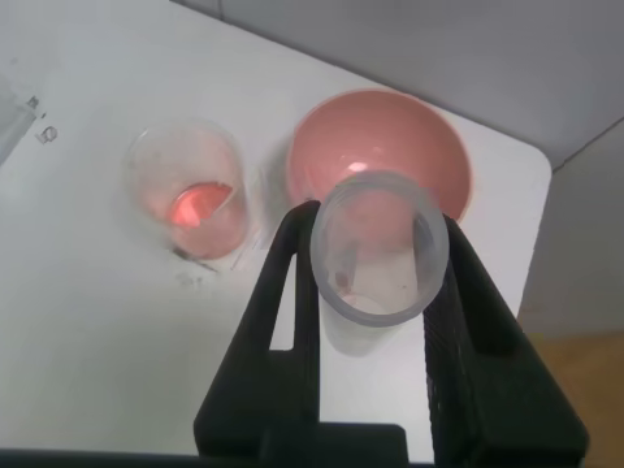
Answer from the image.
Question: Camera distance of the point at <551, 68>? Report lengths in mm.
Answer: about 348 mm

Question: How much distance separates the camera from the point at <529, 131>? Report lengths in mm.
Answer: about 420 mm

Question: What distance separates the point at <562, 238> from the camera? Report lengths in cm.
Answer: about 57.7 cm

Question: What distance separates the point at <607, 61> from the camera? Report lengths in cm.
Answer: about 32.2 cm

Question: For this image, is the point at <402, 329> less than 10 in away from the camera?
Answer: no

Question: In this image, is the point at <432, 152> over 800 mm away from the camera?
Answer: no

